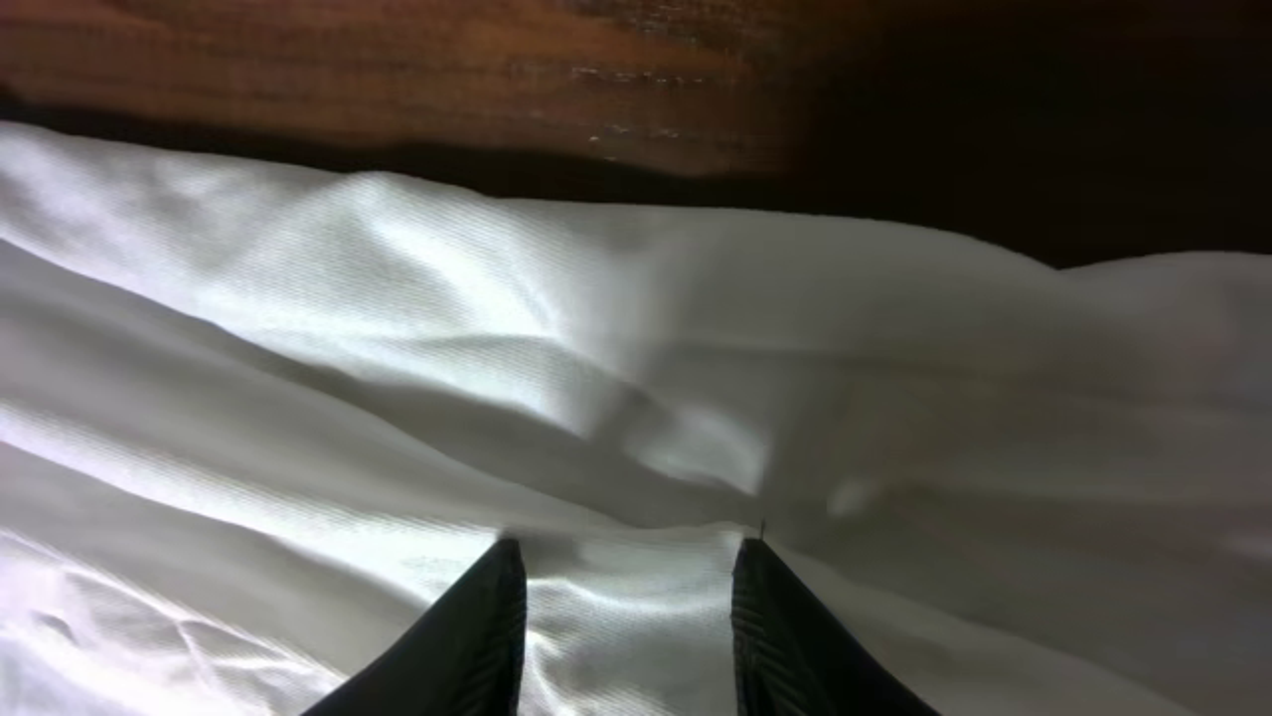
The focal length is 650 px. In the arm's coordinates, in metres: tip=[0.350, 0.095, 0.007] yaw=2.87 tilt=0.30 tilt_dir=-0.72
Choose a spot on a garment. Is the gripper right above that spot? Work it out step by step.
Garment: at (360, 370)
Spot straight below the gripper: (642, 562)
Offset right in the picture: about -0.051 m
Offset up in the picture: about 0.026 m
Picture right, in the arm's axes = (cos(yaw), sin(yaw)) = (cos(2.87), sin(2.87)) = (-0.963, 0.268)
Picture up, in the arm's axes = (-sin(yaw), cos(yaw)) = (-0.268, -0.963)
Move = offset right * picture right + offset up * picture up = -0.051 * (-0.963, 0.268) + 0.026 * (-0.268, -0.963) = (0.042, -0.039) m
New position = tip + move = (0.350, 0.095) + (0.042, -0.039) = (0.392, 0.056) m
Distance to move = sqrt(0.042^2 + (-0.039)^2) = 0.057 m
Lined up (within 0.02 m)? 0.057 >= 0.02, so no
